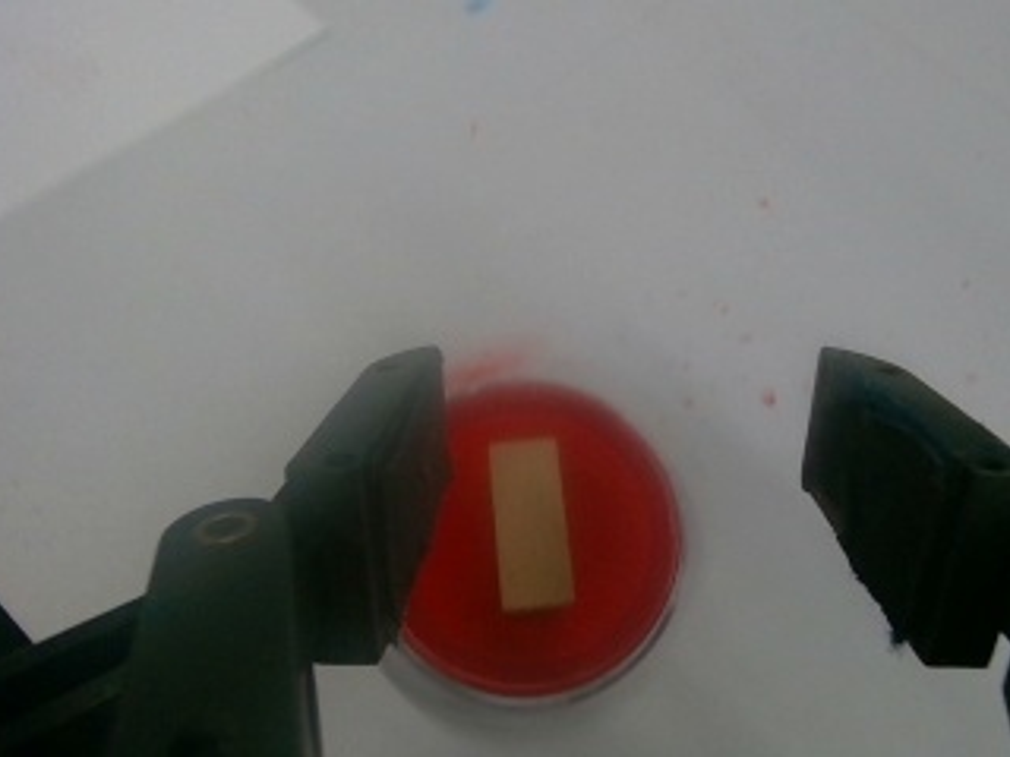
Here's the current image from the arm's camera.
Operator: Give me the depth of the small tan block. [cm]
Robot: Maybe 15.0 cm.
Operator: Width across the small tan block, please. [cm]
Robot: Approximately 1.5 cm.
Operator: What's the span of the small tan block along its longest direction in cm?
Robot: I'd guess 3.9 cm.
